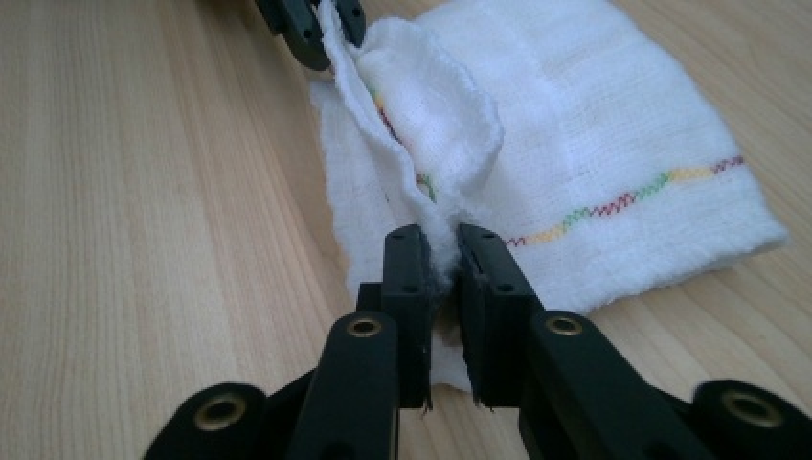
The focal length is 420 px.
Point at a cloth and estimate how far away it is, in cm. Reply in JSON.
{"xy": [518, 119], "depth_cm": 13.4}
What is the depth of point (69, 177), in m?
0.163
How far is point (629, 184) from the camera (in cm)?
11.4
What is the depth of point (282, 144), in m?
0.174
